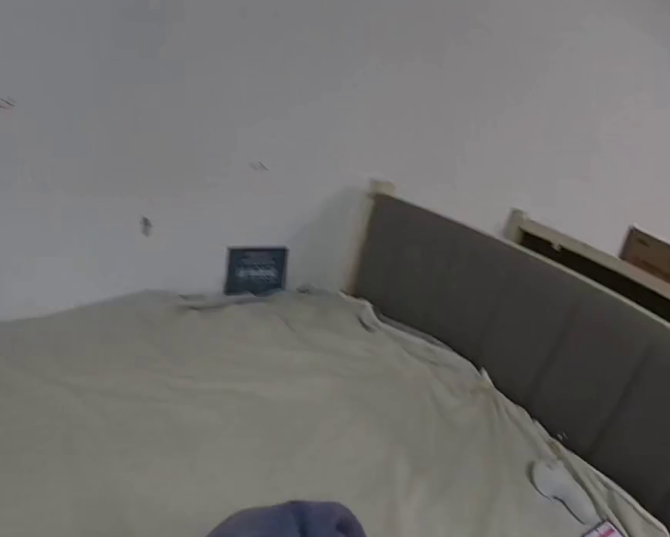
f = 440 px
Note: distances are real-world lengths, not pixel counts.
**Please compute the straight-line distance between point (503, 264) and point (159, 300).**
78.6 cm

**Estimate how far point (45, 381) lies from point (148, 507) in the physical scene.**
33.9 cm

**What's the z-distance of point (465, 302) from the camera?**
91.9 cm

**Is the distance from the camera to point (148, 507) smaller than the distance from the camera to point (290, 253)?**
yes

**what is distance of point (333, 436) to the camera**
63.7 cm

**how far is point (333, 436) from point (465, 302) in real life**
44.2 cm

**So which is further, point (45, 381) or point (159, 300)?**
point (159, 300)

